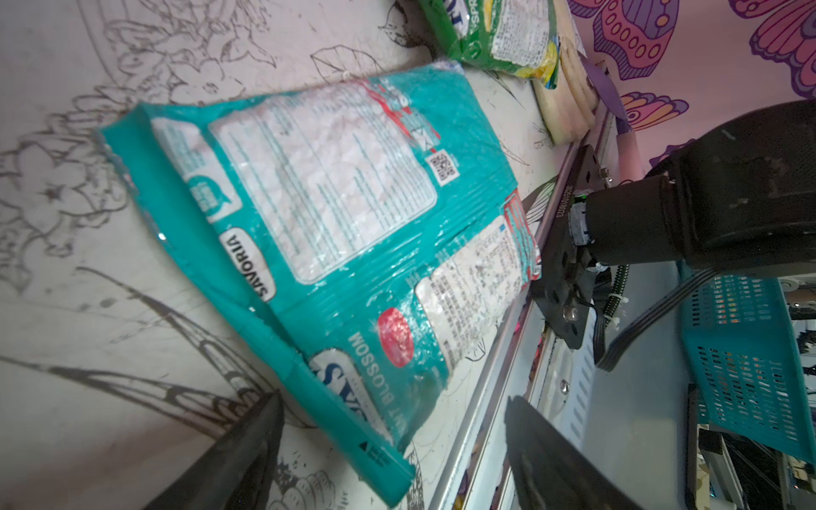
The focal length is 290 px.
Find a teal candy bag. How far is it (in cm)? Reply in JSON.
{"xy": [331, 221], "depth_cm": 8.8}
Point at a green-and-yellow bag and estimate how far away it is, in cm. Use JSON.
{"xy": [499, 30], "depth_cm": 16.4}
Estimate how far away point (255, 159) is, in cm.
8.4
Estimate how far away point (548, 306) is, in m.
0.210
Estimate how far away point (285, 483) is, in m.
0.097
